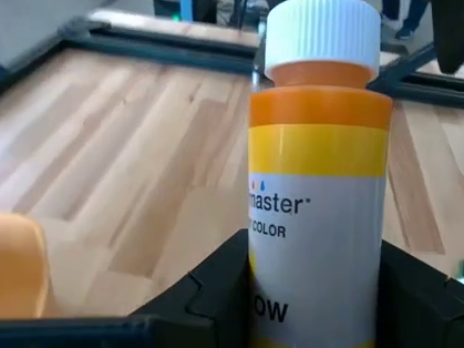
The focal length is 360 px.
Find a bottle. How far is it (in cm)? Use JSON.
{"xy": [318, 119], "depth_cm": 7.5}
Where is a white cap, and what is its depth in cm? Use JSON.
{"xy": [323, 29], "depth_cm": 7.6}
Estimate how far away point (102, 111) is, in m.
0.471
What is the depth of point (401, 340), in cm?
7.7
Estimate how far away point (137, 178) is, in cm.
38.7
